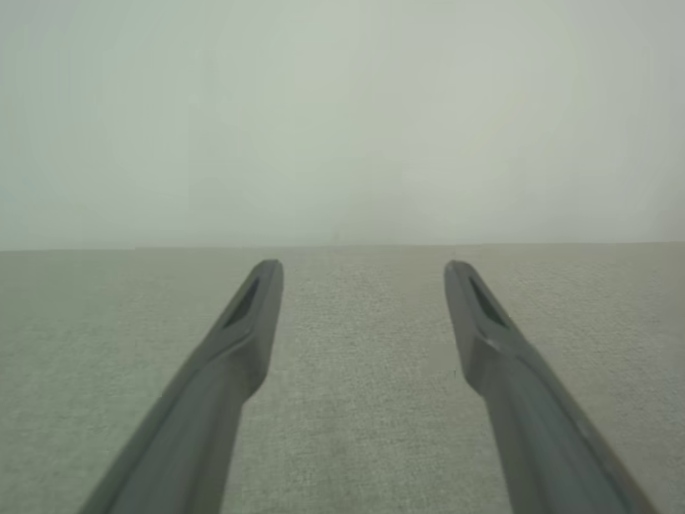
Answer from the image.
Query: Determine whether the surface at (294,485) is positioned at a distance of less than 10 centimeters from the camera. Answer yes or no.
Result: No.
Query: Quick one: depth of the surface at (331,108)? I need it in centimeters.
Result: 51.5 centimeters.
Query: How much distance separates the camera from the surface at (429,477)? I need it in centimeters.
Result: 18.2 centimeters.
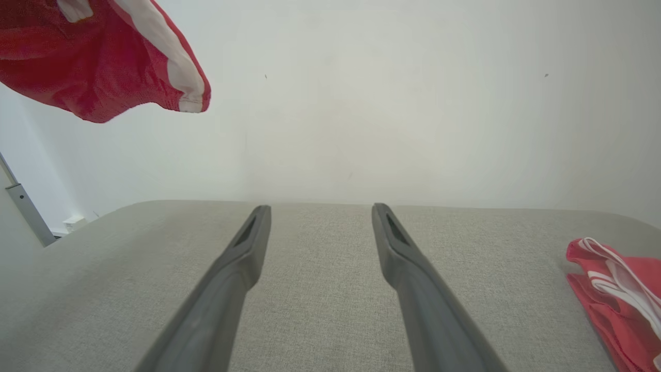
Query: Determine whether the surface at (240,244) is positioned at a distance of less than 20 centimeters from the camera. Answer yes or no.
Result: Yes.
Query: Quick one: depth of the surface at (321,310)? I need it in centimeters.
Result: 25.9 centimeters.
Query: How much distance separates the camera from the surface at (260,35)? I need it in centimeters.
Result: 56.9 centimeters.
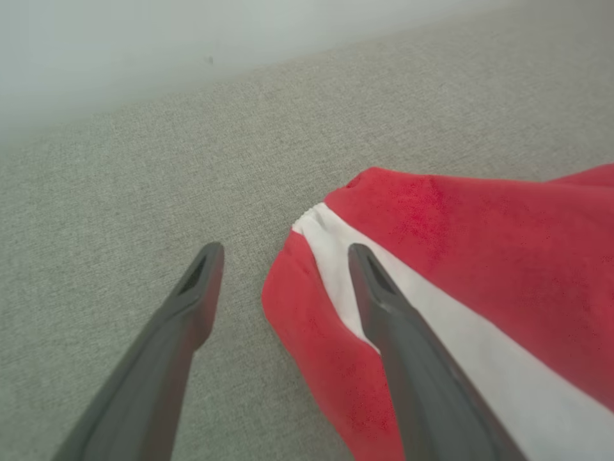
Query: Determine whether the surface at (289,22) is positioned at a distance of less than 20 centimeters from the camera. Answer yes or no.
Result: No.
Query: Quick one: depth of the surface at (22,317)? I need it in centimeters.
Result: 13.5 centimeters.
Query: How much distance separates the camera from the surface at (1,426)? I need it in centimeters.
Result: 11.3 centimeters.
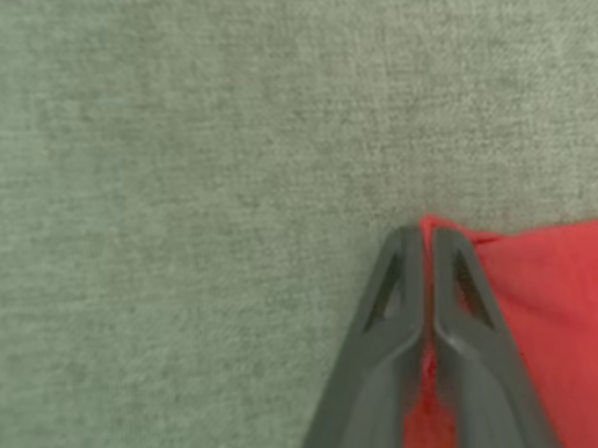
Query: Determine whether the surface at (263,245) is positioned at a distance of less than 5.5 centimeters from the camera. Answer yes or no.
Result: No.
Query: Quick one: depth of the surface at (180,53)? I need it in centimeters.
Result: 9.7 centimeters.
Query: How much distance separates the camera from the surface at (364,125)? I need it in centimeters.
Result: 9.7 centimeters.
